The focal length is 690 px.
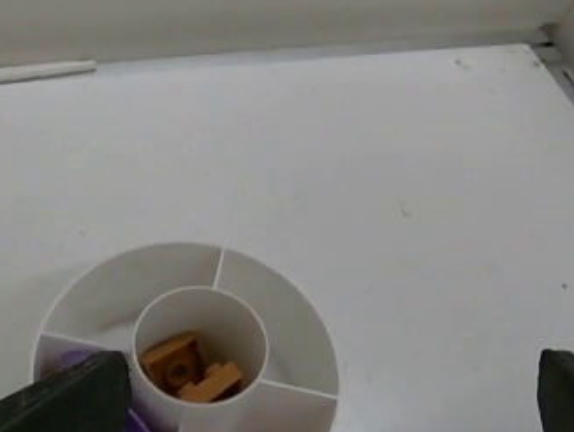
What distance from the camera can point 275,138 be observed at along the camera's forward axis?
1.889 feet

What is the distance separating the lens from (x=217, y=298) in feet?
1.11

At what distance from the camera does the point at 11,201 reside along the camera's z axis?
0.48 meters

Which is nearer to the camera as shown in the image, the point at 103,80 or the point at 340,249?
the point at 340,249

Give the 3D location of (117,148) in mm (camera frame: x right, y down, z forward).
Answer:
(-124, -48, 530)

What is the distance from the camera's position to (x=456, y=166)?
24.01 inches

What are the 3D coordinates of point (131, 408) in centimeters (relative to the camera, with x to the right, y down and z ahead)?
(-7.2, 8.9, 32.1)

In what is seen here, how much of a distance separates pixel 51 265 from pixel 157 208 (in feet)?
0.28

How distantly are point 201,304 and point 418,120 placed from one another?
360 mm

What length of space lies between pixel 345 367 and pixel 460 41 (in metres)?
0.42

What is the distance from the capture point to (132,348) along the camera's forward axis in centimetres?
30.8

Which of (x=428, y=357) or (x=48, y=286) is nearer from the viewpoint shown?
(x=48, y=286)

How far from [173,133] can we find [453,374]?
281 mm

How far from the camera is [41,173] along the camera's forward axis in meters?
0.50

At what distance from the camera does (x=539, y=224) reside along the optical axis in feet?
1.93

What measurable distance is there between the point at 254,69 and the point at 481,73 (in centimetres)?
24.1

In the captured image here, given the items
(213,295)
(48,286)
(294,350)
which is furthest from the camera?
(48,286)

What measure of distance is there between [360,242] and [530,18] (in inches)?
16.84

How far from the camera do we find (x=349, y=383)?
0.45 metres

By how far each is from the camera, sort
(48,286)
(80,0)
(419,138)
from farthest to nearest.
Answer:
(419,138)
(80,0)
(48,286)

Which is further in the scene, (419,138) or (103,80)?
(419,138)

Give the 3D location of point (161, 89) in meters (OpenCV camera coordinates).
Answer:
(-0.100, -0.100, 0.580)

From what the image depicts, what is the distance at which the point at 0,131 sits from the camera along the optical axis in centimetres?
51.5
